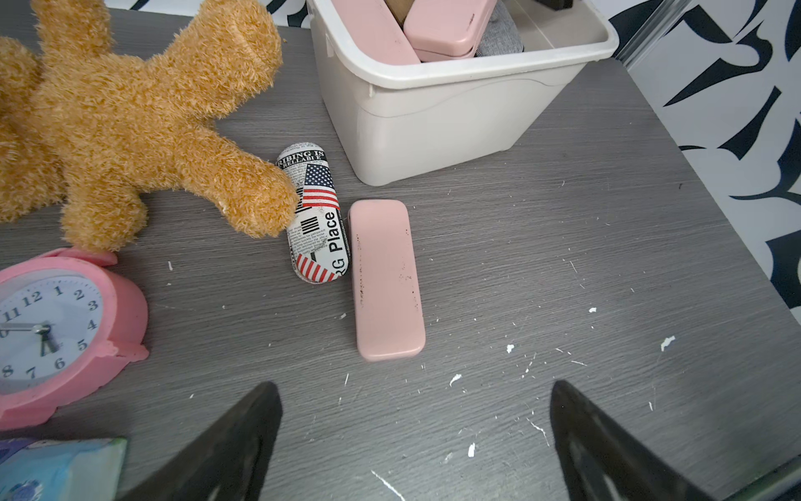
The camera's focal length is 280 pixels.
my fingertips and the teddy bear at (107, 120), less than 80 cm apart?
yes
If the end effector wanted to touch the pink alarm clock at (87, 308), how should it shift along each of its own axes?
25.2 cm left / 5.5 cm down / 11.1 cm forward
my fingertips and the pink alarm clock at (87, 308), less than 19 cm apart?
no
